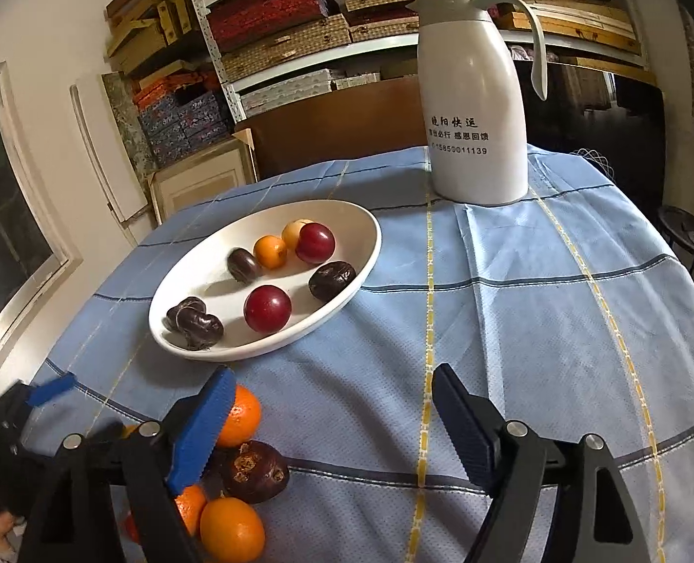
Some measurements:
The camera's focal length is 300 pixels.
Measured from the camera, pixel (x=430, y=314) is 227 mm away.
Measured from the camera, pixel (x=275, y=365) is 221 mm away.
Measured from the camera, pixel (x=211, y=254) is 364 mm away.
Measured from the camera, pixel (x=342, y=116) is 1023 mm away.
